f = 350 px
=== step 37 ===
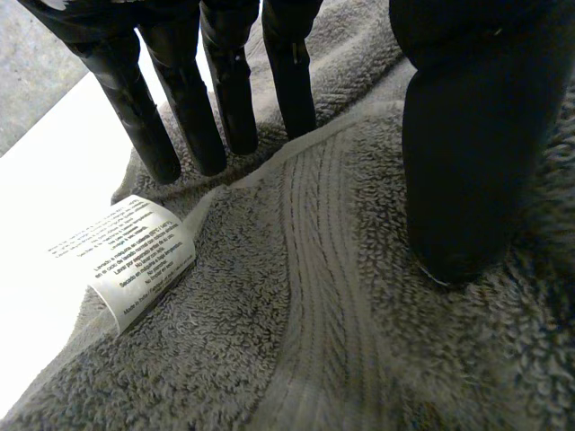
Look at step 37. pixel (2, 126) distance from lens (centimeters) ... 53.1
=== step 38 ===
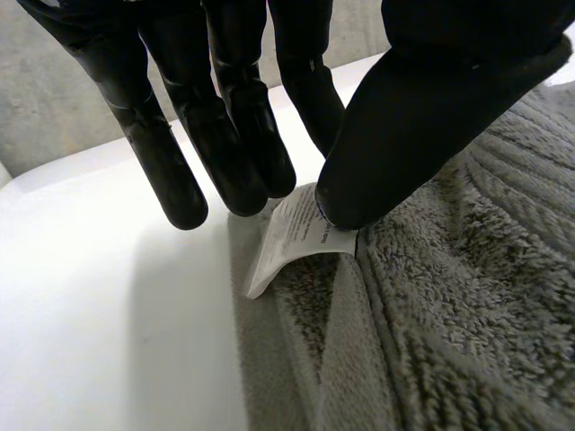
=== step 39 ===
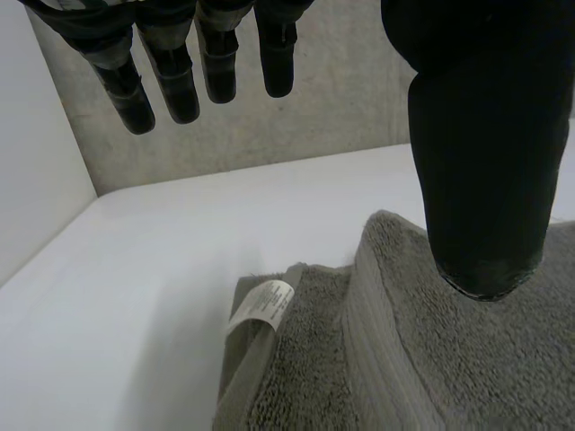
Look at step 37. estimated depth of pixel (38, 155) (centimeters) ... 46.0
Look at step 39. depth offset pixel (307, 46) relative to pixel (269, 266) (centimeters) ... 24.4
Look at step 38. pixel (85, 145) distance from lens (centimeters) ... 50.4
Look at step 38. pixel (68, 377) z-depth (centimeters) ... 14.1
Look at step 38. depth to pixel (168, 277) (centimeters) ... 18.1
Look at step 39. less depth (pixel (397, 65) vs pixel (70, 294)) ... pixel (70, 294)
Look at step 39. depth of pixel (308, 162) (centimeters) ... 64.4
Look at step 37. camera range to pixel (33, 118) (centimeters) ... 56.2
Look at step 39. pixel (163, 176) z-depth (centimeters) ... 65.6
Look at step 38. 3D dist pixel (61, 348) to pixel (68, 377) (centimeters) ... 2.0
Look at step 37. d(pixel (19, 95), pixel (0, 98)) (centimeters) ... 2.5
